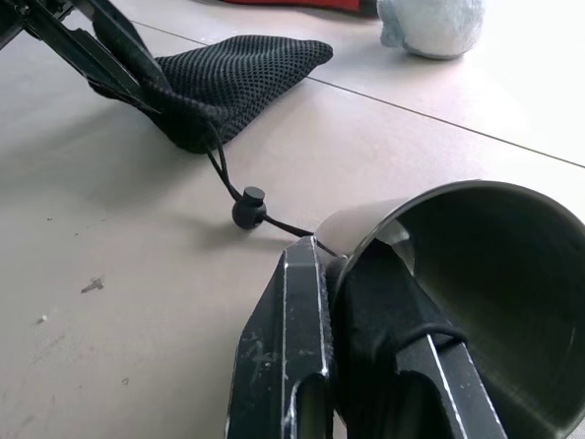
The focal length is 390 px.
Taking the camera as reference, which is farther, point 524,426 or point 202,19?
point 202,19

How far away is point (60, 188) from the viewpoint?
0.690 ft

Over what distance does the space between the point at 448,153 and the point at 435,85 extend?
0.286 ft

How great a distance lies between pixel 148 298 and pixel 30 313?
48 millimetres

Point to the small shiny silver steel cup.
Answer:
[491,295]

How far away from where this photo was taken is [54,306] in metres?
0.158

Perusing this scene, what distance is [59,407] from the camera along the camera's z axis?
13.1 centimetres

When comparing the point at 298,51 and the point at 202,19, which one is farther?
the point at 202,19

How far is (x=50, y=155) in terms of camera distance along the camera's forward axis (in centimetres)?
23.3

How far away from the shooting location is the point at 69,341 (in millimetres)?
148

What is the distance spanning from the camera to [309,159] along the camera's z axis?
23.0 centimetres

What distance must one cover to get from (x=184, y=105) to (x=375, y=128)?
0.401 feet

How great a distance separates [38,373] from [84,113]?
18.8 cm

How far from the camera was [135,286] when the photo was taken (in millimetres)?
164

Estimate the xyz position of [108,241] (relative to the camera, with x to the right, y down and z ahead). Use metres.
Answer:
(-0.086, 0.010, 0.182)

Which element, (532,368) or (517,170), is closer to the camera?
(532,368)

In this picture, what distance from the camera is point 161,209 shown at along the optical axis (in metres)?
0.196

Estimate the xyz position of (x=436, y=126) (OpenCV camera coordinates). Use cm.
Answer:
(9.5, -6.1, 25.7)

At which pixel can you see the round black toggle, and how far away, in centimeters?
[247, 209], 17.8 centimeters
